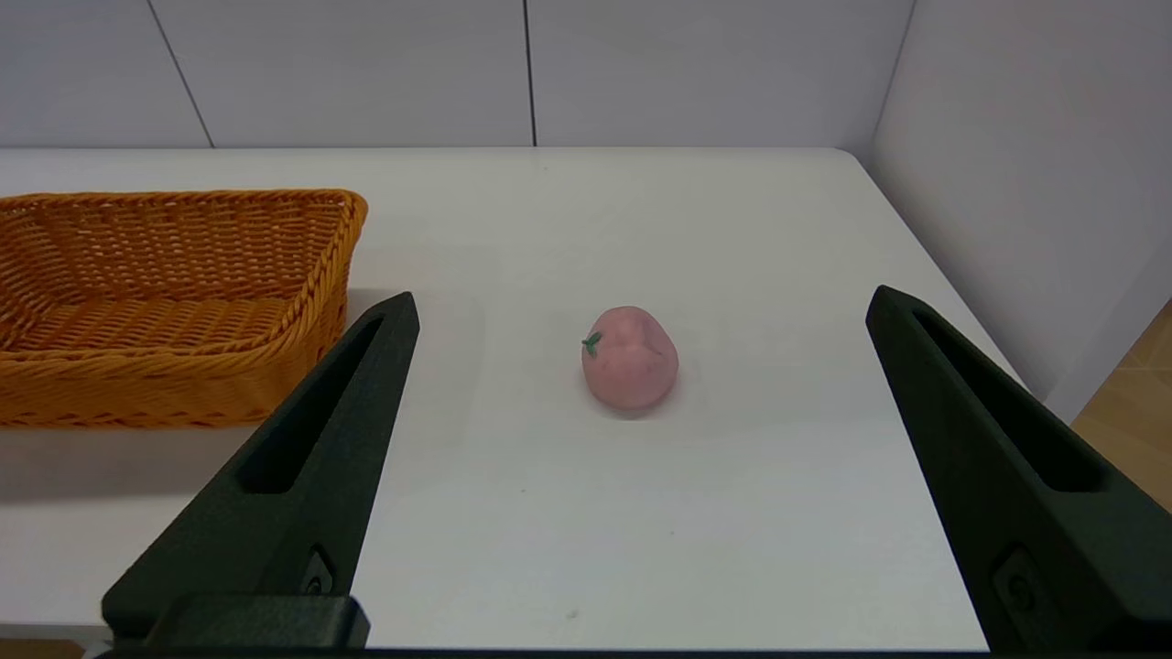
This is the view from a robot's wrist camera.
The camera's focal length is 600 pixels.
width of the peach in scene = 7.4cm
